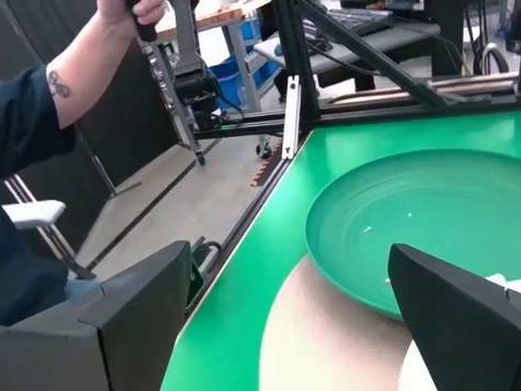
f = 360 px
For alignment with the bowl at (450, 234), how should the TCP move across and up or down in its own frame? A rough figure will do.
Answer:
right: 18 cm, then down: 10 cm
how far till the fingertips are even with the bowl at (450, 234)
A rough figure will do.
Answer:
23 cm
